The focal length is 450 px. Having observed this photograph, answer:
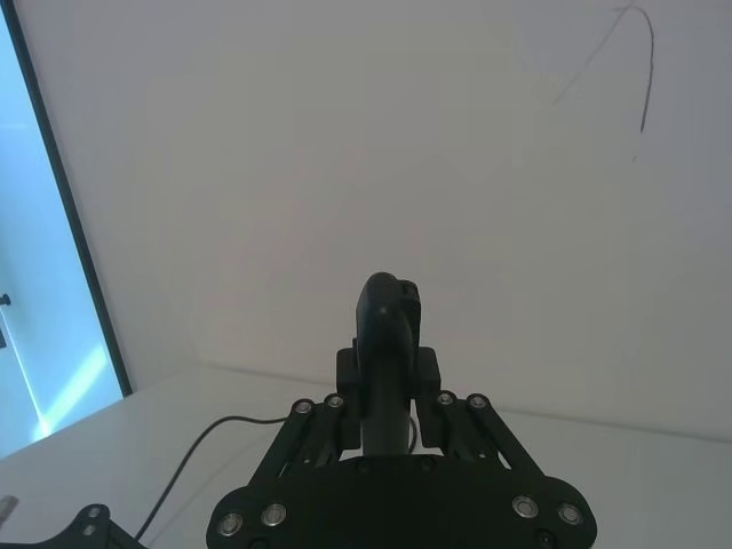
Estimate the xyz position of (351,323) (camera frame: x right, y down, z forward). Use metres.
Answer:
(-0.025, 0.075, 0.696)

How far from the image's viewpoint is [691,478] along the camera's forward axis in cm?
44.0

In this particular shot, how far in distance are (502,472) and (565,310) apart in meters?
0.46

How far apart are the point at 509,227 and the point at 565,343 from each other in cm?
15.9

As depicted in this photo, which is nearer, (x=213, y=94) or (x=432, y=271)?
(x=432, y=271)

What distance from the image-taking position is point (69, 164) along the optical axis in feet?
3.24

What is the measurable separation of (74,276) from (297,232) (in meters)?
0.79

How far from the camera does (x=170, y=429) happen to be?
0.68m

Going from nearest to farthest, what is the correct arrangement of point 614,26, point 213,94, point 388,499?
1. point 388,499
2. point 614,26
3. point 213,94

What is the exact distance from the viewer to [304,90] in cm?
61.9

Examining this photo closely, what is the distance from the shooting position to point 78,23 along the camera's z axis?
2.685ft

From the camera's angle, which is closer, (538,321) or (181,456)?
(538,321)

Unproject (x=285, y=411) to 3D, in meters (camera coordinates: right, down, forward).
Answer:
(-0.126, 0.208, 0.681)

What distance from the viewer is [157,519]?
19.90 inches

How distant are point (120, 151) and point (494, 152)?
0.74m

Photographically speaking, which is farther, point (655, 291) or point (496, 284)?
point (496, 284)

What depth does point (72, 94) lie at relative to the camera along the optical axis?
898 mm

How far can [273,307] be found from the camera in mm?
776

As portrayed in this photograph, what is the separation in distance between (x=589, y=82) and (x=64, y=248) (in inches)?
47.49

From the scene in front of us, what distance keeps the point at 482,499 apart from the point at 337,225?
0.56 m

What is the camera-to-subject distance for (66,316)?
124.1 cm

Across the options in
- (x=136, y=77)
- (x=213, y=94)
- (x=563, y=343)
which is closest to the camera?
(x=563, y=343)

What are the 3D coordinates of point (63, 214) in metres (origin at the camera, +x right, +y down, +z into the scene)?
(-0.736, -0.145, 1.075)
